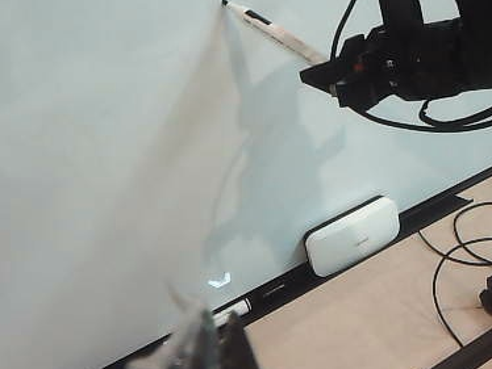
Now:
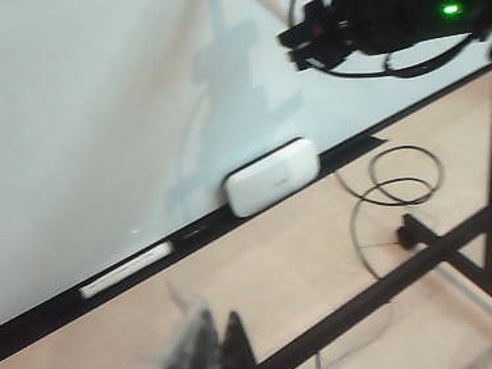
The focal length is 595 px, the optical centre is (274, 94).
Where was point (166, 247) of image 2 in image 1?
[245, 304]
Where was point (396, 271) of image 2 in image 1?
[481, 338]
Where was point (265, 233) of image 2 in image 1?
[341, 290]
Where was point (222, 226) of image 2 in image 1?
[302, 285]
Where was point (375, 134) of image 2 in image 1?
[459, 194]
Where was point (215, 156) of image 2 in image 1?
[294, 213]
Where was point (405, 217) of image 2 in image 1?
[491, 280]
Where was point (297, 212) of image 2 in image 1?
[375, 269]
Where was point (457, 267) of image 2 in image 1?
out of view
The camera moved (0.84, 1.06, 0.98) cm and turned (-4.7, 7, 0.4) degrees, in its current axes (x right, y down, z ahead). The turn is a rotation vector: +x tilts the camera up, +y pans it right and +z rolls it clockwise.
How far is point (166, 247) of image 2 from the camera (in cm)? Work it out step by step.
In image 1: (245, 304)
Lens distortion: small
Without the rotation = (245, 304) rotated by (4.7, -7, -0.4) degrees = (174, 253)
Parallax in x = 174 - 166 = 8 px, too small to triangulate
Depth by eye ≈ 71.6 cm
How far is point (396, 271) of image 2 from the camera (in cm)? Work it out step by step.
In image 1: (481, 338)
Lens distortion: small
Without the rotation = (481, 338) rotated by (4.7, -7, -0.4) degrees = (399, 275)
Parallax in y = 275 - 271 = 4 px, too small to triangulate
Depth by eye ≈ 105.8 cm
